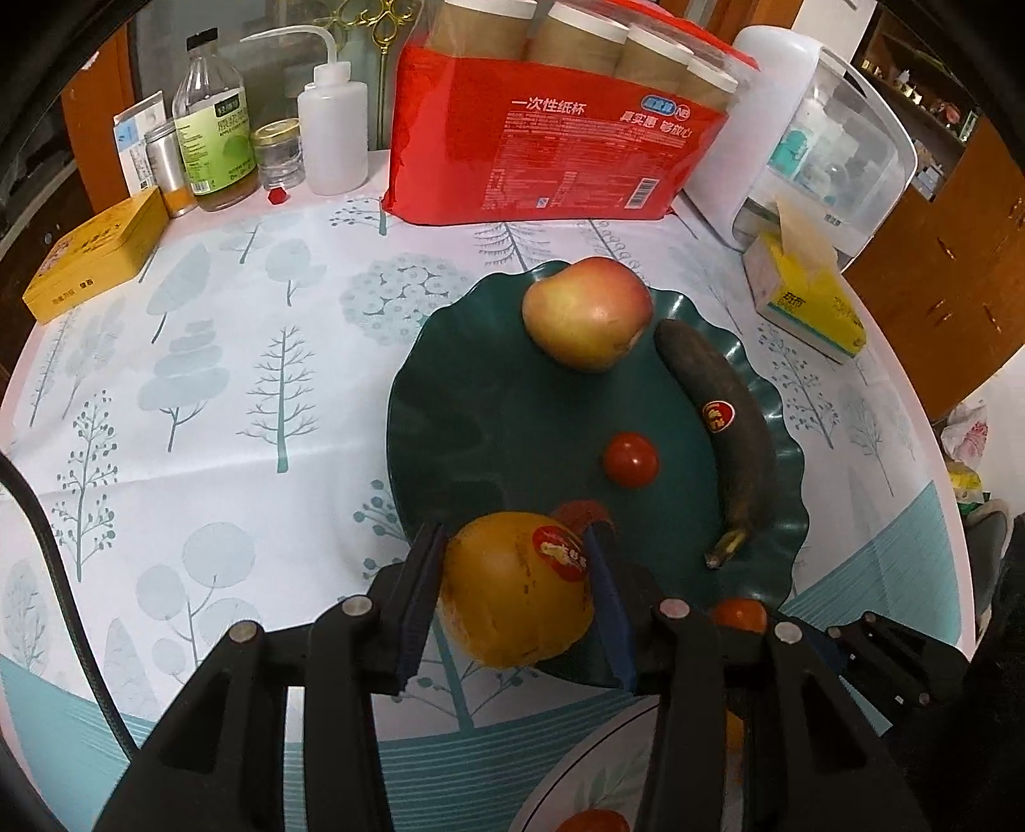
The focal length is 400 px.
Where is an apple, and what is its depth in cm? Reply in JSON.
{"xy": [589, 313], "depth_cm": 17.9}
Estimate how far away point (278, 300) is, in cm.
22.1
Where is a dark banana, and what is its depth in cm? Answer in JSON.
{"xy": [724, 402], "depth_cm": 20.3}
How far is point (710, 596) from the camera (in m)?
0.17
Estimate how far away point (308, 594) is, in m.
0.15
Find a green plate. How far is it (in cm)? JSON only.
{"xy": [492, 425], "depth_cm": 19.9}
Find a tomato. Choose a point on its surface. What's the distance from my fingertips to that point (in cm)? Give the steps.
Where the fingertips would meet: pixel (509, 537), depth ≈ 13.1 cm
Tomato: pixel (631, 457), depth ≈ 17.6 cm
Ahead = object depth − fingertip depth = 17.6 − 13.1 = 4.5 cm
Right of the fingertips ≈ 5.7 cm
Down from the fingertips ≈ -2.4 cm
Total distance = √(ahead² + right² + down²) = √(4.5² + 5.7² + (-2.4)²) = 7.6 cm
